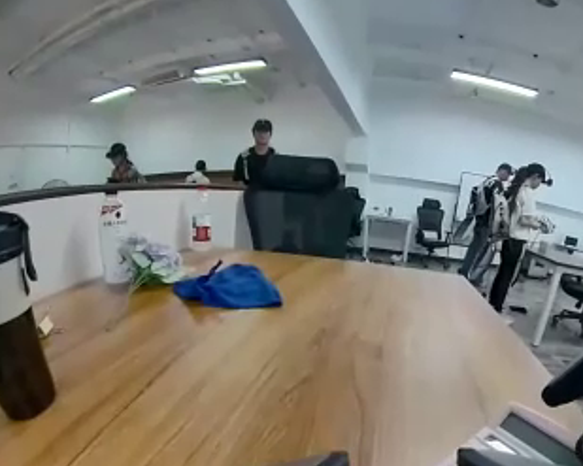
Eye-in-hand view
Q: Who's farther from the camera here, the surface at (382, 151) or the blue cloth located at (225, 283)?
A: the surface at (382, 151)
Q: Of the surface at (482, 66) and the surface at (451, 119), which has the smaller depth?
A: the surface at (482, 66)
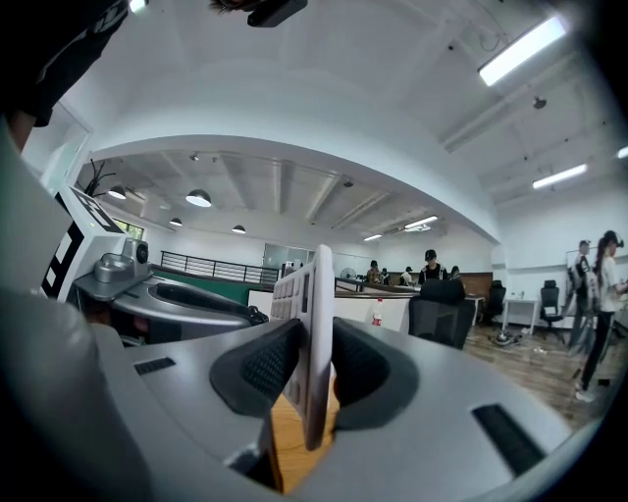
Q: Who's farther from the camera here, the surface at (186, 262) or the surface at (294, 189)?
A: the surface at (186, 262)
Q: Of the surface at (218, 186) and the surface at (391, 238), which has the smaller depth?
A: the surface at (218, 186)
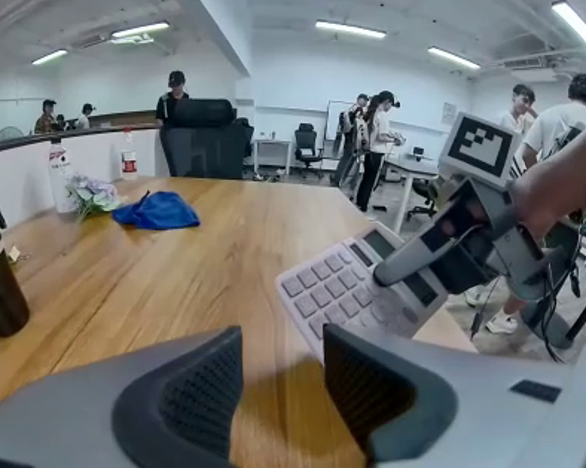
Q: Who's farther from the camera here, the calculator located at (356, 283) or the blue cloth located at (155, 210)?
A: the blue cloth
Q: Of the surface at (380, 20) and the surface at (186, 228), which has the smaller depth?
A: the surface at (186, 228)
